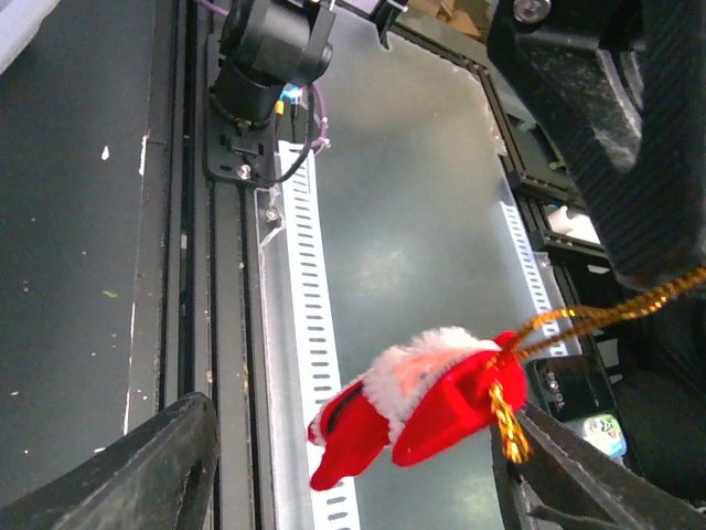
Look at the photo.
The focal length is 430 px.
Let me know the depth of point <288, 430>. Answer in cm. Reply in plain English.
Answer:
That's 34.7 cm.
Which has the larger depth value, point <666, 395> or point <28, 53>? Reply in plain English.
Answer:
Point <666, 395>, by depth.
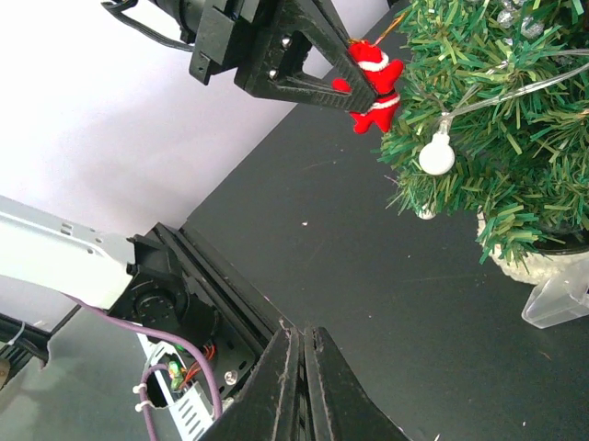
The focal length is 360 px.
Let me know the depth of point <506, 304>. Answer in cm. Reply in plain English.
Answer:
That's 30.9 cm.
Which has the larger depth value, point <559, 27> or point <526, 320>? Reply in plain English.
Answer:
Point <526, 320>, by depth.
